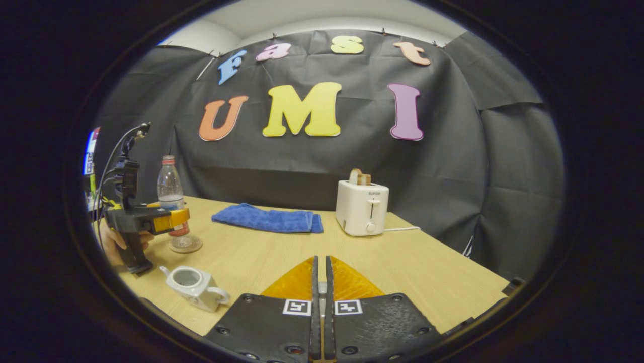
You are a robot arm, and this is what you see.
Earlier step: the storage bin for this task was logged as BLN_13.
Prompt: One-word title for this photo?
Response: Tabletop

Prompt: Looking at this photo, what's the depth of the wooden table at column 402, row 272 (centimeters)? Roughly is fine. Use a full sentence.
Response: The wooden table at column 402, row 272 sits 27 cm from the camera.

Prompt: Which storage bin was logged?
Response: The storage bin logged was BLN_13.

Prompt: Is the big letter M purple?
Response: No, it's yellow.

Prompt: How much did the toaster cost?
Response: I can't tell the toaster's price from the photo.

